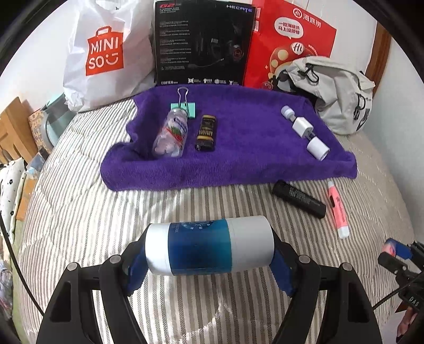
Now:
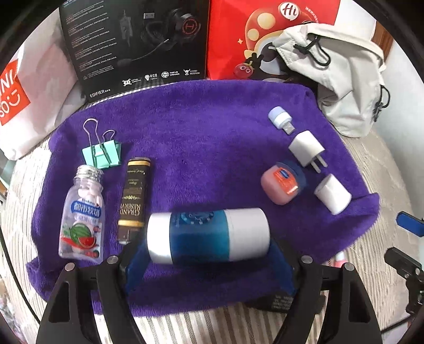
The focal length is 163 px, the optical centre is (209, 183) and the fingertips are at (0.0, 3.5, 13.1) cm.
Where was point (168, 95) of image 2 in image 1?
[224, 90]
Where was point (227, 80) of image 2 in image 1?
[258, 89]
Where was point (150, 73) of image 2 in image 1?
[208, 78]
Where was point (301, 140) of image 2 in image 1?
[298, 120]
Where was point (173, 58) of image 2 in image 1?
[224, 72]
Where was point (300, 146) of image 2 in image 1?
[298, 124]
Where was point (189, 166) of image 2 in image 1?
[235, 126]
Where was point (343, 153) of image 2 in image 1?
[328, 132]
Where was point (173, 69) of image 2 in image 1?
[223, 79]
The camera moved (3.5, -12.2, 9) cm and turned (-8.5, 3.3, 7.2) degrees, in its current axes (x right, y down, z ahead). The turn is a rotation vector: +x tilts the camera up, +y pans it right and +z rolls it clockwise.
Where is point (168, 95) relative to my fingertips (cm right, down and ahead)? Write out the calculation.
Match in image 1: (224, 90)
Lens distortion: too large to triangulate
Depth: about 16.3 cm
Right of the camera: about -4.7 cm
Down from the camera: about -10.2 cm
Offset = (right, down, depth) - fingertips = (-4.7, -10.2, 16.3) - (0.0, 3.5, 13.1) = (-4.7, -13.7, 3.2) cm
Would the fingertips close on that exact spot? no
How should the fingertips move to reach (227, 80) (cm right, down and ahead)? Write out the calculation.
Match in image 1: (258, 89)
Lens distortion: too large to triangulate
Depth: about 16.9 cm
Right of the camera: about 2.1 cm
Down from the camera: about -12.5 cm
Offset = (right, down, depth) - fingertips = (2.1, -12.5, 16.9) - (0.0, 3.5, 13.1) = (2.1, -16.0, 3.8) cm
Would the fingertips close on that exact spot? no
